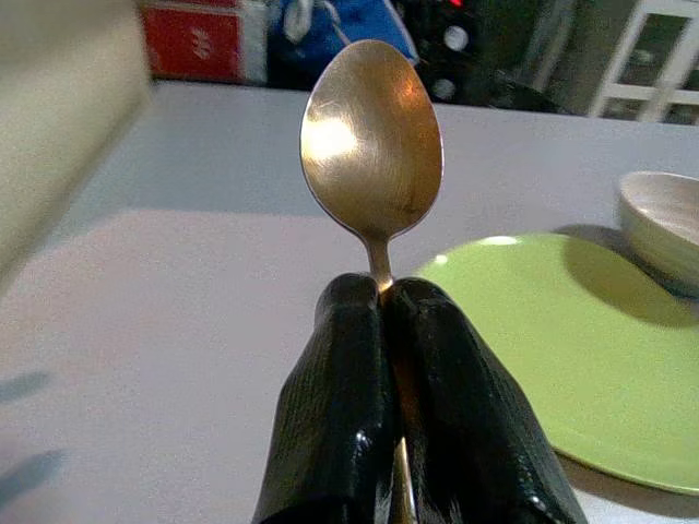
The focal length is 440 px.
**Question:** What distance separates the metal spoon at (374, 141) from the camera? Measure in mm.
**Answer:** 121 mm

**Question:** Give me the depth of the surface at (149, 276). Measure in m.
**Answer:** 0.305 m

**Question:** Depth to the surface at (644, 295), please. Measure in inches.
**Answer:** 12.9 in

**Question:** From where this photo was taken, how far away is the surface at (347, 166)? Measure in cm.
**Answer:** 12.0 cm

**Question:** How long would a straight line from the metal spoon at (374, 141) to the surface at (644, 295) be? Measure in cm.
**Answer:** 30.4 cm

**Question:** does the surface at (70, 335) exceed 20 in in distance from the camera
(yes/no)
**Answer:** No

